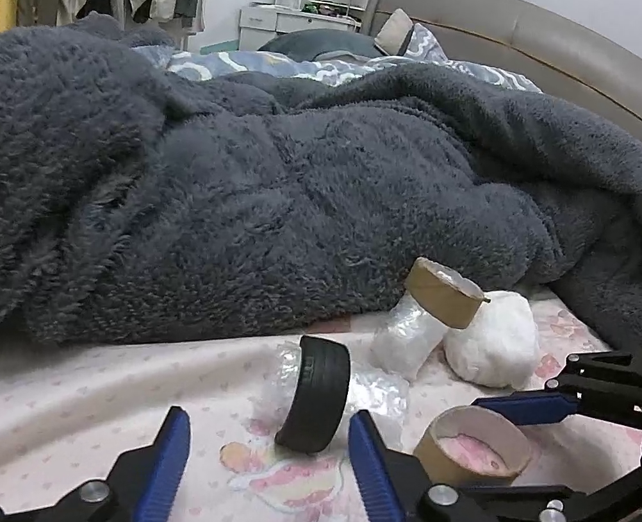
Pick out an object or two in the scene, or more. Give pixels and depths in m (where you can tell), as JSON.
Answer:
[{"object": "black ring", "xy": [314, 396]}, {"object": "headboard", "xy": [559, 59], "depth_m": 1.323}, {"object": "thick dark grey fleece blanket", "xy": [156, 194], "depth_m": 0.173}]

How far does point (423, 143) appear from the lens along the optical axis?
299mm

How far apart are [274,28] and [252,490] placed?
2.38 m

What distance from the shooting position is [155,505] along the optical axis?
69 millimetres

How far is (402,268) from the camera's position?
0.23m

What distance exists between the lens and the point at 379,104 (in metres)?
0.37

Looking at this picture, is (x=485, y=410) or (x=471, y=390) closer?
(x=485, y=410)

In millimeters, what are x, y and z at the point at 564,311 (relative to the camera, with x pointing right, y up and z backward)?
(230, -37, -316)

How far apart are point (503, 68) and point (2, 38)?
1.81 m

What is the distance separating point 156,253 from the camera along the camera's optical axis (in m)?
0.16

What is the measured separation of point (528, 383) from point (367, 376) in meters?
0.14

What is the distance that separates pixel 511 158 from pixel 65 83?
1.226ft

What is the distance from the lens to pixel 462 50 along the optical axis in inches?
60.52

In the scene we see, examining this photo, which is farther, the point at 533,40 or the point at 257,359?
the point at 533,40

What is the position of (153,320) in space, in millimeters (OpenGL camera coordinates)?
(-76, -26, -167)

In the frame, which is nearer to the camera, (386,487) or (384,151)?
(386,487)

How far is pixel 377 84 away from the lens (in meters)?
0.40

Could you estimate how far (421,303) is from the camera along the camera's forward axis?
0.671ft
